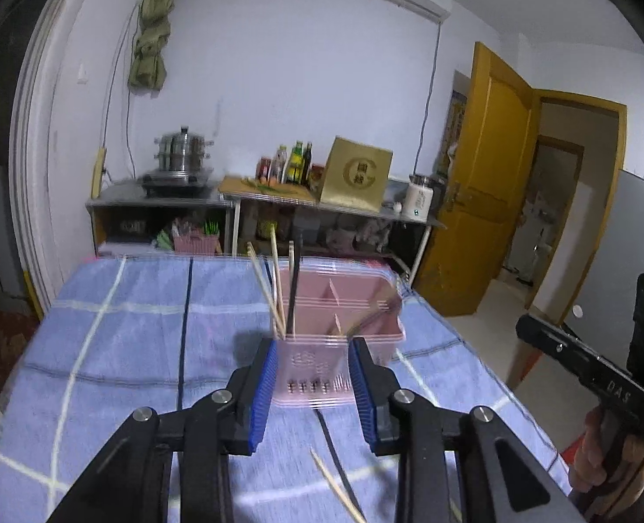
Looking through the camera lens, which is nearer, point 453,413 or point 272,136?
point 453,413

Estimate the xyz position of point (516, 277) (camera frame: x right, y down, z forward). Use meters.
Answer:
(2.828, 0.187, 3.152)

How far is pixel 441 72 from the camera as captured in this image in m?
1.408

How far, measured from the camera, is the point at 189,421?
0.060 meters

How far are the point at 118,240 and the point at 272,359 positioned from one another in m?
1.393

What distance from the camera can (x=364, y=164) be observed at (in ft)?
3.810

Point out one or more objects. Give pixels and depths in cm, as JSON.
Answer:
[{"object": "pink utensil holder", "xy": [362, 315], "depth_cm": 31.2}, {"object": "blue checked cloth", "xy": [121, 355], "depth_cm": 27.5}, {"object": "pale wooden chopstick", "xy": [340, 493], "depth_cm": 19.0}, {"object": "dark chopstick", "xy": [334, 444], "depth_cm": 24.8}]

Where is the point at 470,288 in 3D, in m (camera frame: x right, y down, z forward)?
(1.146, 0.196, 1.845)

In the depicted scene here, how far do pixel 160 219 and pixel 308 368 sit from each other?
1.220m

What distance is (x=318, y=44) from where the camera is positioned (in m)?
1.216

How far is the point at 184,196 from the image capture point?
1.053 metres

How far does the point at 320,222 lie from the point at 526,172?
63.95 inches

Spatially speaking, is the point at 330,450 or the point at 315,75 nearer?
the point at 330,450

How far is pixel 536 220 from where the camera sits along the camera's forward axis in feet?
9.660

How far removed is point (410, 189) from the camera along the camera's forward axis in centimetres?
133.2

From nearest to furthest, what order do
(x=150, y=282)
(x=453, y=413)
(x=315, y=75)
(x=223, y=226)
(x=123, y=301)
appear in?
(x=453, y=413) < (x=123, y=301) < (x=150, y=282) < (x=223, y=226) < (x=315, y=75)

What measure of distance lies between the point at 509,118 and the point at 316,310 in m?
1.882

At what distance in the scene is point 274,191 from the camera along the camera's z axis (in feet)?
3.906
